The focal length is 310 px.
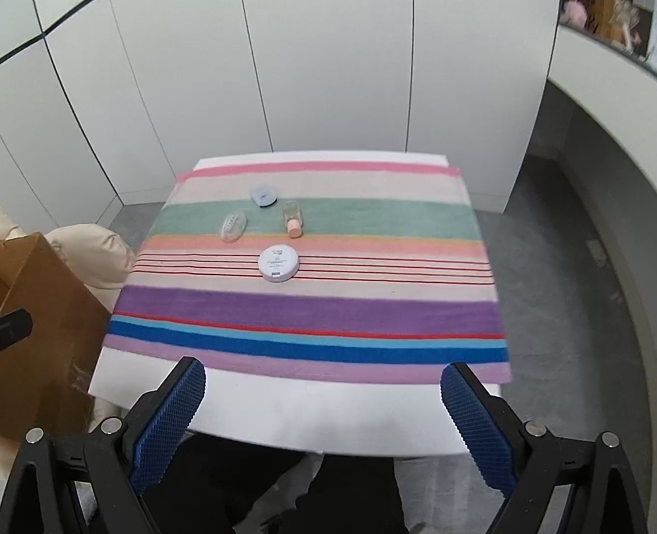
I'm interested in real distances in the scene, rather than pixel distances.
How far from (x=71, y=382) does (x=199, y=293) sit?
251 millimetres

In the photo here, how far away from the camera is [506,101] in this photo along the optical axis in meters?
0.731

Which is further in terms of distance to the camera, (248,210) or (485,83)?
(485,83)

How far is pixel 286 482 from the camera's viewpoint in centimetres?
59.3

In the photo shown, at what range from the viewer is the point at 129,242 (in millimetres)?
1140

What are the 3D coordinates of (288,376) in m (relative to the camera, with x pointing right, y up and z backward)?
(-0.044, -0.122, -0.328)

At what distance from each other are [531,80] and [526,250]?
60.3 centimetres

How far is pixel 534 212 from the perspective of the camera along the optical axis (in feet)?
3.555

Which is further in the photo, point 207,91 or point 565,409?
point 207,91

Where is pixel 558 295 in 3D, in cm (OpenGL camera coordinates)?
(79.1, -9.1, -83.8)

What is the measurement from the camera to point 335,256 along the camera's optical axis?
1.406 feet

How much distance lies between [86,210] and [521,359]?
1775mm

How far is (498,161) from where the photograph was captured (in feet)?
3.000

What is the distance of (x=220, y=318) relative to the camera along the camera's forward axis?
1.241 ft

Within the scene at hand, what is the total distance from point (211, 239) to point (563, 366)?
0.991m

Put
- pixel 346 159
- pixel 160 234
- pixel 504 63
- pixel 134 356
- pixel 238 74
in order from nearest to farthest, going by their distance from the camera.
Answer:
pixel 134 356 < pixel 160 234 < pixel 346 159 < pixel 504 63 < pixel 238 74

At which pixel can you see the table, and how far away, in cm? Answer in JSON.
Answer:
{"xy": [319, 420], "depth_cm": 29.6}

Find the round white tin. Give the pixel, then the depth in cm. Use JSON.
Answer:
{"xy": [278, 263], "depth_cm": 41.0}

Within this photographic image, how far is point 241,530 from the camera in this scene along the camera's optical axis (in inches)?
20.07
